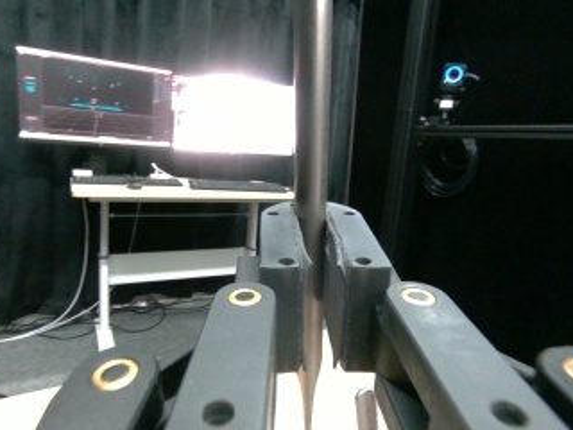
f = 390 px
I want the depth gap: how far behind the surface at (x=101, y=335) is the surface at (x=219, y=240)?
(A) 2.3 feet (B) 1.6 feet (C) 3.2 feet
(B) 1.6 feet
Which is closer to where the photo was taken from, the surface at (x=530, y=330) or the surface at (x=197, y=240)?
(A) the surface at (x=197, y=240) (B) the surface at (x=530, y=330)
(B) the surface at (x=530, y=330)
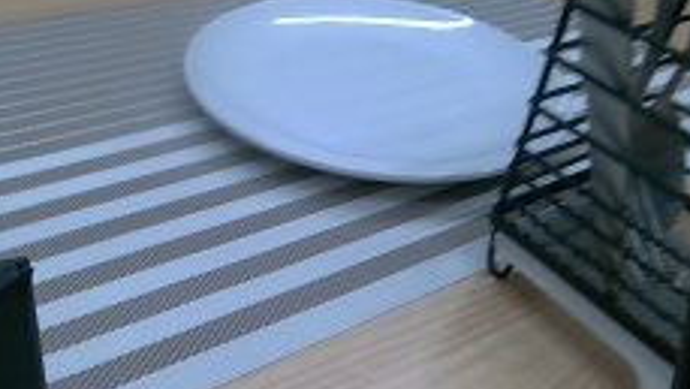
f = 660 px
Which is closer to where the photo was taken from, the surface at (x=450, y=224) or the surface at (x=360, y=324)?
(A) the surface at (x=360, y=324) (B) the surface at (x=450, y=224)
(A) the surface at (x=360, y=324)
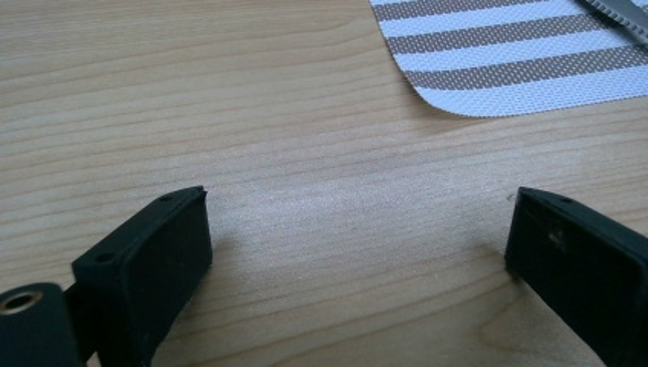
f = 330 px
Which is closer to where the photo was taken from, the surface at (x=193, y=159) or the surface at (x=440, y=298)?
(A) the surface at (x=440, y=298) (B) the surface at (x=193, y=159)
(A) the surface at (x=440, y=298)
